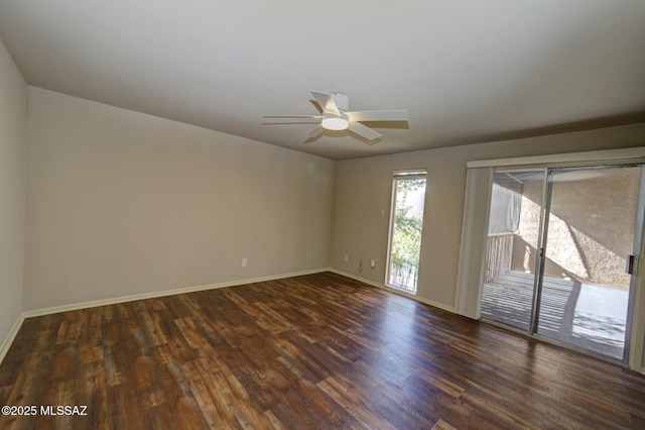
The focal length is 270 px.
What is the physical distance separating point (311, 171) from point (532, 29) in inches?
167

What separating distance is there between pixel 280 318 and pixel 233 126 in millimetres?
2708

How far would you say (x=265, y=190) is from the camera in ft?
15.8

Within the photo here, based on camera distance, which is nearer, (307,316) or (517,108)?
(517,108)

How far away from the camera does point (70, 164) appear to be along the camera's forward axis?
10.1ft

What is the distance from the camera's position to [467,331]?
3.30 m

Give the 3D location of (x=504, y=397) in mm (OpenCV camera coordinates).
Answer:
(1464, 1464, 2141)

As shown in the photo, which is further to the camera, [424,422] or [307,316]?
[307,316]

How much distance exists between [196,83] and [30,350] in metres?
2.77

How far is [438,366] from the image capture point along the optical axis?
2.49 metres

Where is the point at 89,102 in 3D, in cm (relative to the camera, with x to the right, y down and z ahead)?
(-277, -133, 315)

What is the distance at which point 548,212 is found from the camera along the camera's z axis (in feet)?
10.7

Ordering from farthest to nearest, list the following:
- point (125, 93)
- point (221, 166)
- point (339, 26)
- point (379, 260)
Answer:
point (379, 260)
point (221, 166)
point (125, 93)
point (339, 26)

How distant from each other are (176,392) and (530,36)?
327 cm

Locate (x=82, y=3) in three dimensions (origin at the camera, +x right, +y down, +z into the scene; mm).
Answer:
(-1369, -1202, 1515)

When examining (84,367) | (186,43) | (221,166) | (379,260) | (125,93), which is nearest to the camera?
(186,43)

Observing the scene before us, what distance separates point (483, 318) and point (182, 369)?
3712mm

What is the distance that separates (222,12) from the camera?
1509mm

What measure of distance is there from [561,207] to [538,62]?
86.3 inches

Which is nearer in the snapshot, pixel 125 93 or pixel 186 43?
pixel 186 43

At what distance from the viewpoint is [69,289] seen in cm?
315

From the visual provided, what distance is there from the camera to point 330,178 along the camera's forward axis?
229 inches

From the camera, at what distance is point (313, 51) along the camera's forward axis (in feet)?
5.95
